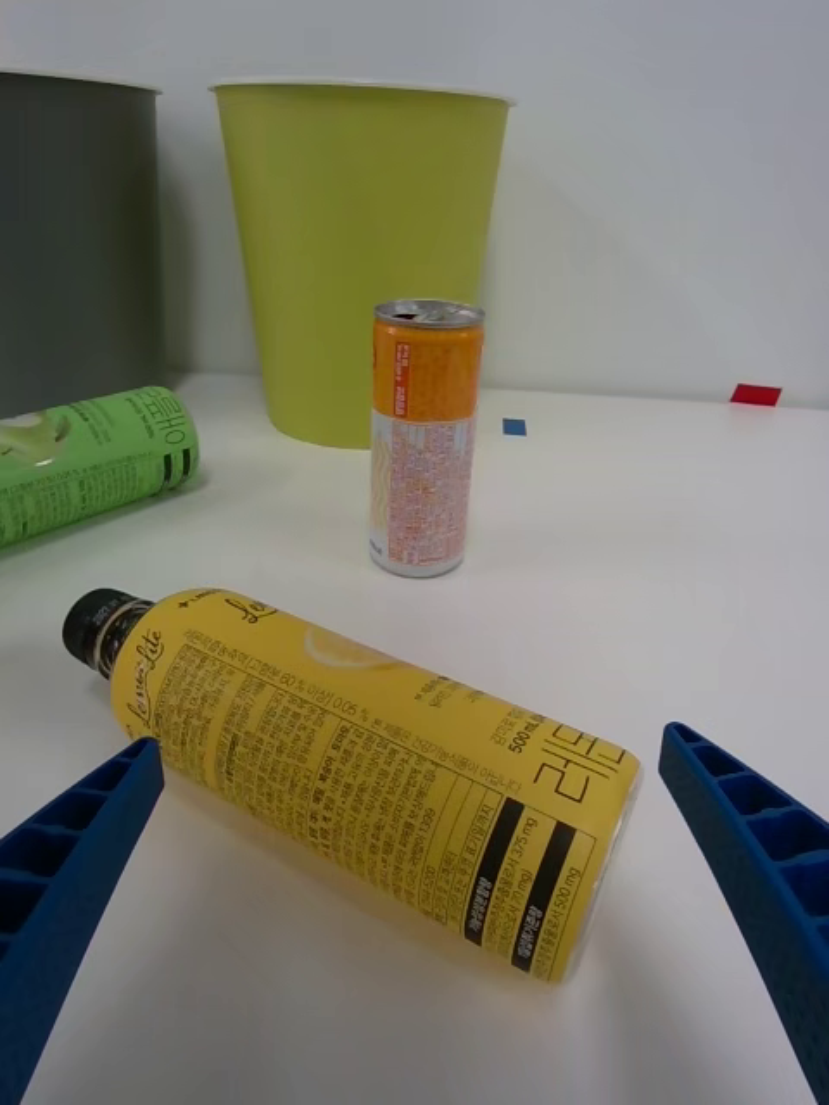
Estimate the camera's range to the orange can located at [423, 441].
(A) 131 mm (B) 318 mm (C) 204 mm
B

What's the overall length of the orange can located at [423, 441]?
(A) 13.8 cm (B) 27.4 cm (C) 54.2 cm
A

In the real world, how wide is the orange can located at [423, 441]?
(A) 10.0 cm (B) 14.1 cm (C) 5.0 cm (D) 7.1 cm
C

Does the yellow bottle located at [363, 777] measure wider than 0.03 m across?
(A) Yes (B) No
A

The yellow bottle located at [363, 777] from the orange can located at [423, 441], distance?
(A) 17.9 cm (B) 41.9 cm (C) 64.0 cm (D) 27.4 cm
A

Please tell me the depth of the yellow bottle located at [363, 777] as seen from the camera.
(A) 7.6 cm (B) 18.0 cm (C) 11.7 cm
B

